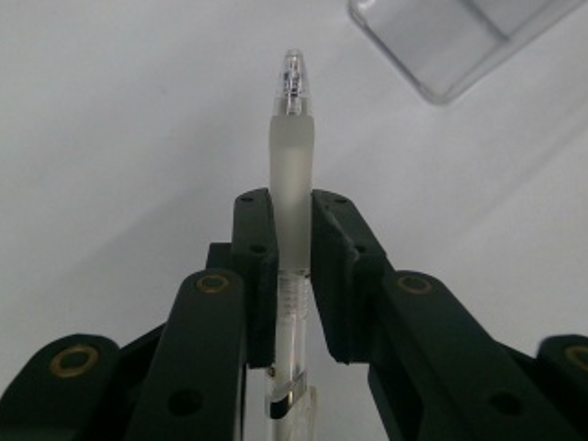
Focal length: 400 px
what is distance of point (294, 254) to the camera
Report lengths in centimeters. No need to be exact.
10cm or so.
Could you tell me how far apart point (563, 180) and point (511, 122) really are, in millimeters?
Just about 32mm.
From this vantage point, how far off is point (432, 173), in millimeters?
167mm from the camera.
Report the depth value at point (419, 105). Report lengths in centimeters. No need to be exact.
17cm, roughly.
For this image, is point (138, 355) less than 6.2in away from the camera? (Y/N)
Y
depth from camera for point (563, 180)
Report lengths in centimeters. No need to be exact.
It's about 17cm away.
